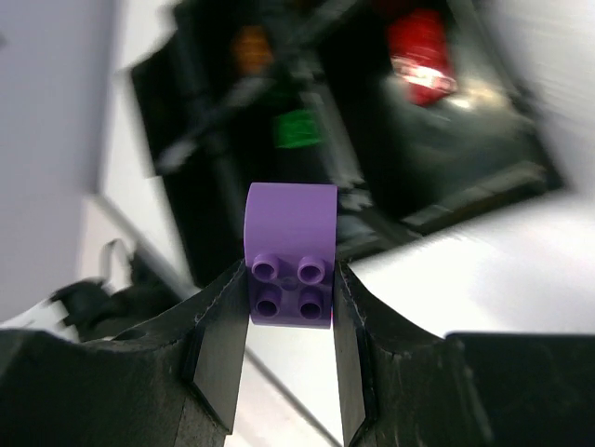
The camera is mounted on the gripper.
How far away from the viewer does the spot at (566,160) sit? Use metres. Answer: 0.249m
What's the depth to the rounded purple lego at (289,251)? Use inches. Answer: 5.2in
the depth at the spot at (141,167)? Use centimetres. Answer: 59.4cm
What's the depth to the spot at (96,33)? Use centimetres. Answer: 60.1cm
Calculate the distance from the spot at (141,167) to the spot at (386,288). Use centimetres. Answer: 45.0cm
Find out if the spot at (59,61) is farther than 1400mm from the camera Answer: No
